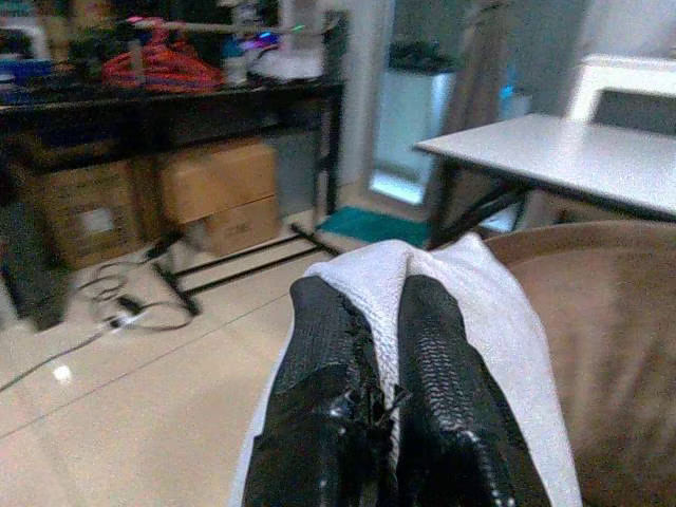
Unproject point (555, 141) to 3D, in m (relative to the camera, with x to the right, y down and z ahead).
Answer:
(0.483, -0.239, 0.944)

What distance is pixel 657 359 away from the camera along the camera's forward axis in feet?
1.584

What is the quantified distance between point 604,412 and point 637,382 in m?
0.051

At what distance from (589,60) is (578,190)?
653 mm

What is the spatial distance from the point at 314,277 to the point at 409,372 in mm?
29

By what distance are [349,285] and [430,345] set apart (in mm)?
19

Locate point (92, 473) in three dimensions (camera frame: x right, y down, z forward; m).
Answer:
(-0.532, 0.490, 0.934)

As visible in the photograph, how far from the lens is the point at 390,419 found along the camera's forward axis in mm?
62

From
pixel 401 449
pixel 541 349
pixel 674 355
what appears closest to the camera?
pixel 401 449

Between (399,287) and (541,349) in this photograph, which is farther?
(541,349)

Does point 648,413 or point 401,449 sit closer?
point 401,449

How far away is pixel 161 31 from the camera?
118.7cm

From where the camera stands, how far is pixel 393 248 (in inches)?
3.76

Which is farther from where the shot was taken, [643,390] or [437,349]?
[643,390]

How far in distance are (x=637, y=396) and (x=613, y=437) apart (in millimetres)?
59

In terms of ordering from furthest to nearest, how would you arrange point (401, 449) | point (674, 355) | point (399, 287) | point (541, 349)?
point (674, 355), point (541, 349), point (399, 287), point (401, 449)

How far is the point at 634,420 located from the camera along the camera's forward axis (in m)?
0.493

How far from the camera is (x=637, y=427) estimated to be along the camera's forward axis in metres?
0.492

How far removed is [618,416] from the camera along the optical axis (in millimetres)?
500

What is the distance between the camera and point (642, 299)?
1.631ft

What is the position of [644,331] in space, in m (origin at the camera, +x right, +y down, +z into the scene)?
(0.354, 0.095, 0.490)

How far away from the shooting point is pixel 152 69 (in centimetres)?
124.0
